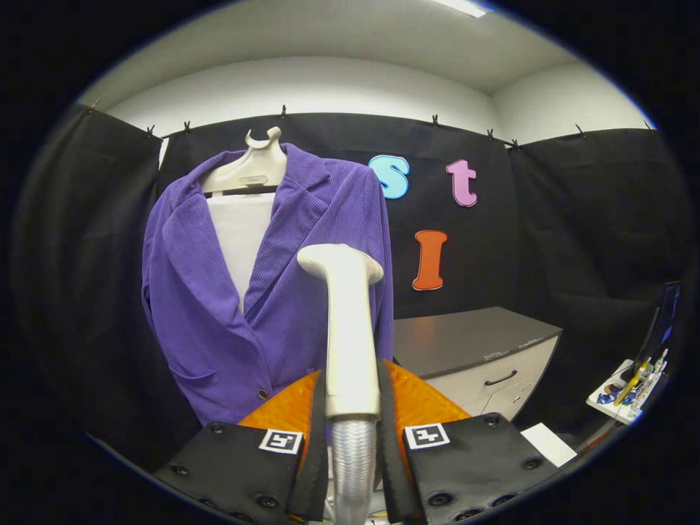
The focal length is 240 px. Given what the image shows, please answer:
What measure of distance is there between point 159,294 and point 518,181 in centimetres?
186.1

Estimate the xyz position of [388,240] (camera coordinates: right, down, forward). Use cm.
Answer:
(7.2, -4.9, 44.6)

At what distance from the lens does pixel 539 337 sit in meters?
0.478

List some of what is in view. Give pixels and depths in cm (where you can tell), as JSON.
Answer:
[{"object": "white panel", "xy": [240, 233], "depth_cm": 36.6}, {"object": "purple corduroy jacket", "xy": [202, 306], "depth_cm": 33.1}, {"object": "pale hanger", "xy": [249, 171]}, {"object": "dark button", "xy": [262, 394], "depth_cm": 33.2}, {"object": "ribbed silvery hose", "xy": [354, 467]}, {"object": "pale garment steamer", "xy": [348, 328], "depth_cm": 12.9}]

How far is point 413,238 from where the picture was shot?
3.837ft

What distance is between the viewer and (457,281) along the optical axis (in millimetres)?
1215

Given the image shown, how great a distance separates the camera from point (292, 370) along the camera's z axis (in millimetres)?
352

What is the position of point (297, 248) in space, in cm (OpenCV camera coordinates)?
(-8.5, -2.7, 37.6)

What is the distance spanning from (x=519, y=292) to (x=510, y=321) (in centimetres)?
78.3

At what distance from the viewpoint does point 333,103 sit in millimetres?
1137

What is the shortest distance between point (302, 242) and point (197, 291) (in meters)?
0.195

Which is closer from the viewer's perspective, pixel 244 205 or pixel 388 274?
pixel 244 205

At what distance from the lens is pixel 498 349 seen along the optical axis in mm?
459

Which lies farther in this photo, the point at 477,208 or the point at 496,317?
the point at 477,208

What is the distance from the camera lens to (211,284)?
33.7 centimetres

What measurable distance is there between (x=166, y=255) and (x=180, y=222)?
71 mm

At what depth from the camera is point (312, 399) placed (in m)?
0.094

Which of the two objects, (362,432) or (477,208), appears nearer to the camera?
(362,432)
